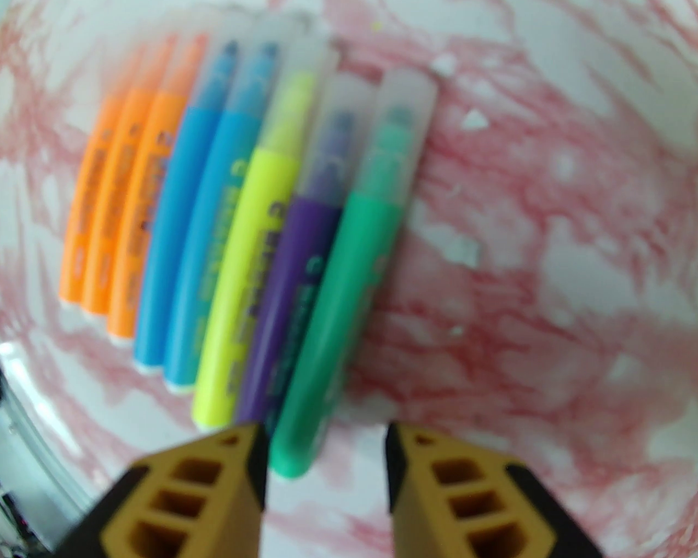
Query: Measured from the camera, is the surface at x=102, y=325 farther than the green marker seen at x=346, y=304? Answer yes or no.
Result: yes
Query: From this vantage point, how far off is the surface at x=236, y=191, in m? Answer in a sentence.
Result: The surface at x=236, y=191 is at a depth of 0.100 m.
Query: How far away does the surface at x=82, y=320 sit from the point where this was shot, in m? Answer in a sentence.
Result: The surface at x=82, y=320 lies at roughly 0.143 m from the camera.
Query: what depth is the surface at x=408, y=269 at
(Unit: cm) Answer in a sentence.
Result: Measured from the camera, the surface at x=408, y=269 is 10.3 cm away.
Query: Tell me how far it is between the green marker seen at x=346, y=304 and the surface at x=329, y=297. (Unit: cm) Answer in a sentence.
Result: The estimated distance from the surface at x=329, y=297 to the green marker seen at x=346, y=304 is 0.5 cm.
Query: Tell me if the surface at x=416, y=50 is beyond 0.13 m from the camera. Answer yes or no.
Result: no
